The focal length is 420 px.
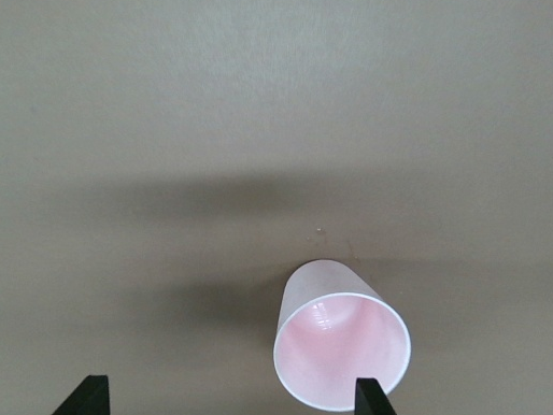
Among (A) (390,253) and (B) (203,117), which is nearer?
(B) (203,117)

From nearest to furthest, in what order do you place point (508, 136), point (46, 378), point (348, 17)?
point (348, 17), point (508, 136), point (46, 378)

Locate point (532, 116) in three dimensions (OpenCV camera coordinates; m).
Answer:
(0.170, -0.060, 0.285)

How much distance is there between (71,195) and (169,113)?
0.290ft

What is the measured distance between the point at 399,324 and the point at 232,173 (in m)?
0.141

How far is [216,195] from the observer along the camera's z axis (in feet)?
0.937

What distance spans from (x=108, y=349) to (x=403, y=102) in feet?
0.910

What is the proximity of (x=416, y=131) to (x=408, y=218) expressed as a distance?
0.060 meters

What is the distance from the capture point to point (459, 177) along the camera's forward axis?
0.958ft

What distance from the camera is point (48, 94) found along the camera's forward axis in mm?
265

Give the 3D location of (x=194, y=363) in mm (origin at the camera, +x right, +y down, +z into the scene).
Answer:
(-64, 121, 314)

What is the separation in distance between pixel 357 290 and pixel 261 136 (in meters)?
0.119

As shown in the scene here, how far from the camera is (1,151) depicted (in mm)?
271

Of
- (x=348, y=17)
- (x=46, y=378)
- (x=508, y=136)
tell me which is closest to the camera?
(x=348, y=17)

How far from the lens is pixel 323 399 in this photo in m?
0.247

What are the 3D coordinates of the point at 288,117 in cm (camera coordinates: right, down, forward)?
(0.8, -5.8, 27.6)

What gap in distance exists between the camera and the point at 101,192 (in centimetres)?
28.1

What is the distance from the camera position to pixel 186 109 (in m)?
0.272

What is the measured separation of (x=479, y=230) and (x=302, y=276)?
0.134m

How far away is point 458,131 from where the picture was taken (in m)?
0.285

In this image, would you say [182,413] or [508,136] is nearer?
[508,136]

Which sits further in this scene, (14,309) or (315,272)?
(14,309)

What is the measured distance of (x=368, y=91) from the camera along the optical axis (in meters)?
0.276
